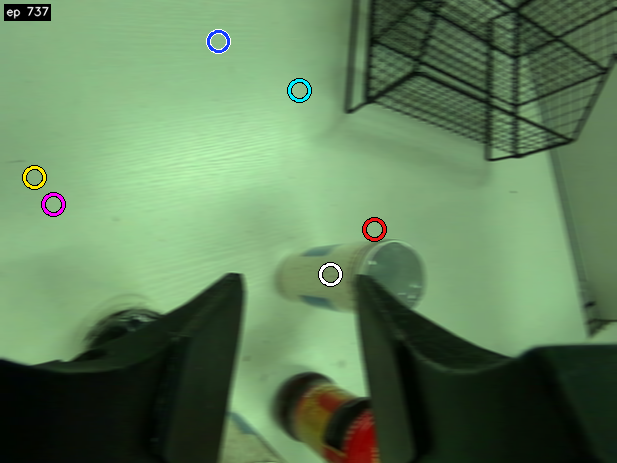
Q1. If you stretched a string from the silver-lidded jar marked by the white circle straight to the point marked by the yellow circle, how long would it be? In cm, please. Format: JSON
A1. {"result_cm": 24.5}

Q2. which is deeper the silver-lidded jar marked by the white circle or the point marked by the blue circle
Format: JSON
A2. {"result": "point marked by the blue circle"}

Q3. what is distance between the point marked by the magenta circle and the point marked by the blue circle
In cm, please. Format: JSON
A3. {"result_cm": 21.5}

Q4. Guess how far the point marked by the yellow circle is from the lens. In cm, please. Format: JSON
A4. {"result_cm": 30.8}

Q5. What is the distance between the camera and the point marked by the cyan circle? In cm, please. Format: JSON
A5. {"result_cm": 42.4}

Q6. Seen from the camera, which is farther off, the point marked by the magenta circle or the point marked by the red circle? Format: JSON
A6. {"result": "point marked by the red circle"}

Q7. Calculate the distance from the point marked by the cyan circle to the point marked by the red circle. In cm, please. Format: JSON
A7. {"result_cm": 17.5}

